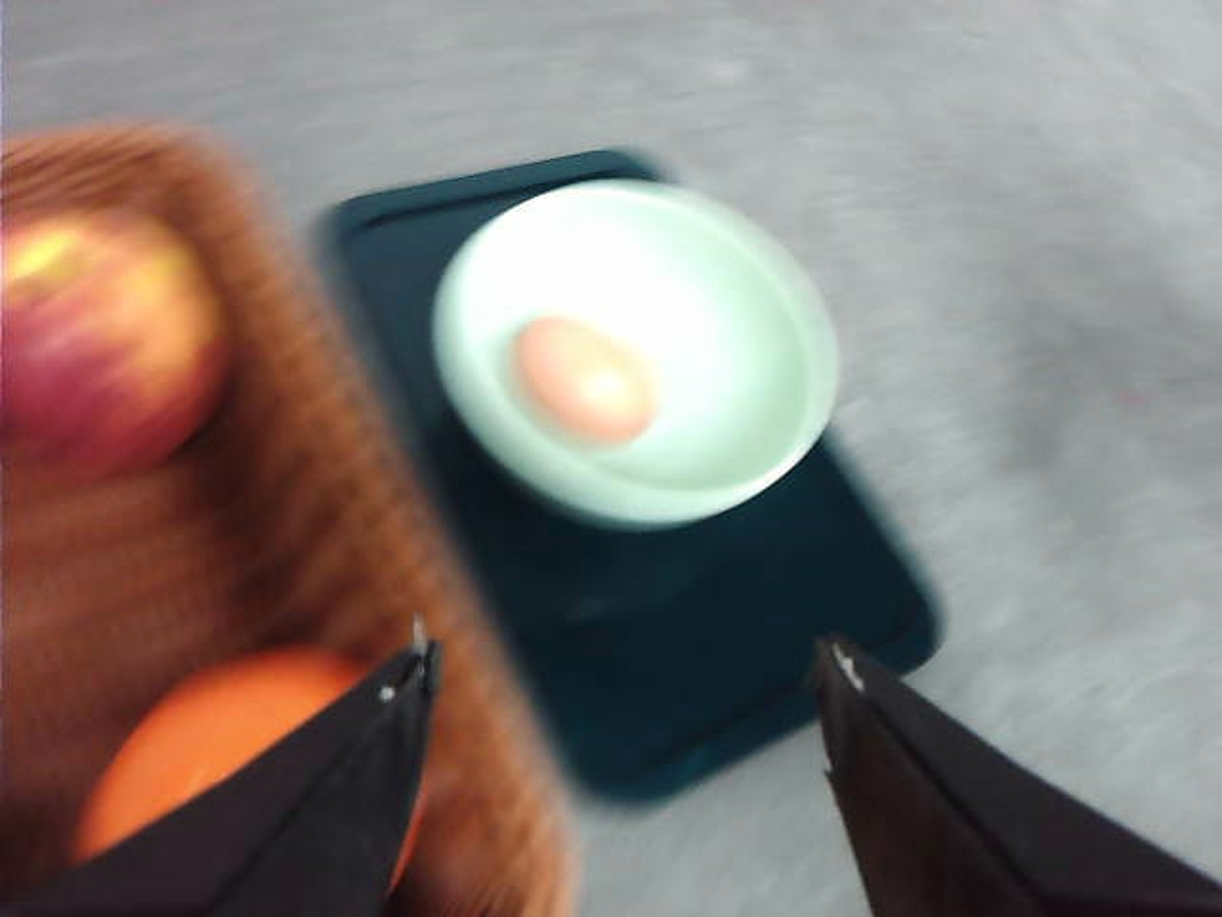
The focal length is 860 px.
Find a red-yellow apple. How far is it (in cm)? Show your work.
Pixel: (117, 348)
Edges: (114, 211), (114, 470)
Size in pixels = 470 - 211 = 259 px
Physical size ≈ 7.9 cm
Distance from the camera = focal length · physical size / size in pixels = 860 · 7.9 / 259 = 26.2 cm
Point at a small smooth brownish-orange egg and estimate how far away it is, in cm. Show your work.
Pixel: (587, 381)
Edges: (516, 343), (651, 418)
Size in pixels = √((651 - 516)² + (418 - 343)²) = 154 px
Physical size ≈ 6.2 cm
Distance from the camera = focal length · physical size / size in pixels = 860 · 6.2 / 154 = 34.6 cm
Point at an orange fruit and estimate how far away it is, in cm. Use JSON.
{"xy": [231, 711], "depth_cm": 21.1}
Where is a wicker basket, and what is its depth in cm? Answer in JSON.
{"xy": [287, 526], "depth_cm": 28.4}
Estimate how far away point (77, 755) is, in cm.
24.8
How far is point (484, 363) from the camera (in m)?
0.291
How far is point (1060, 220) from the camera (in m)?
0.496
